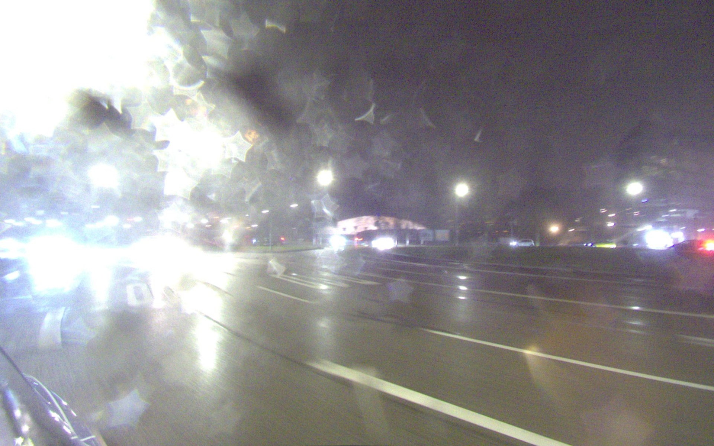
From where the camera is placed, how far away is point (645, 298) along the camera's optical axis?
8009 millimetres

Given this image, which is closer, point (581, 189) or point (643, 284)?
point (643, 284)

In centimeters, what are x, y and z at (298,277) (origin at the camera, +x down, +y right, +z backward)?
(184, -179, -1252)

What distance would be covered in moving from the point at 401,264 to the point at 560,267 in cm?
656

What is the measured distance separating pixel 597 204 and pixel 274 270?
6750 cm

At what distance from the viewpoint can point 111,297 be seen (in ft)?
28.8

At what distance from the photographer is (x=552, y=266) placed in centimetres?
1408

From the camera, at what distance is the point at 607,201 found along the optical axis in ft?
210

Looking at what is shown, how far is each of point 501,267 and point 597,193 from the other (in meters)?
63.0

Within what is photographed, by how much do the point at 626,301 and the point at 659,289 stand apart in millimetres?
2512

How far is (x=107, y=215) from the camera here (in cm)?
5988

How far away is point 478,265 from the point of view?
1607 centimetres

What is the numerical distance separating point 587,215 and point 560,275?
6237 centimetres

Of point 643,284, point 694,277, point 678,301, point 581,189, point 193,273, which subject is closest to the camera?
point 678,301

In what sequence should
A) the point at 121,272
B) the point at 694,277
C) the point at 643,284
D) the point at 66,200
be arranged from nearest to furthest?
1. the point at 643,284
2. the point at 694,277
3. the point at 121,272
4. the point at 66,200

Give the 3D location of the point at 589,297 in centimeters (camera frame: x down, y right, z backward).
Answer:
(166, 537, -837)

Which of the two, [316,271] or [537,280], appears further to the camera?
[316,271]

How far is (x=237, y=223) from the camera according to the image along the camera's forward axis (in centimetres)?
5301

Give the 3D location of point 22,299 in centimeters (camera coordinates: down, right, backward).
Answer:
(173, -759, -857)

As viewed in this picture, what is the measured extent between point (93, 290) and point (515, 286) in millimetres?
11440

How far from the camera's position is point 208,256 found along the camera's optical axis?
28.2m

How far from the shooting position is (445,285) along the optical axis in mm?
10409

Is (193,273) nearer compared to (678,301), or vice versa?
(678,301)
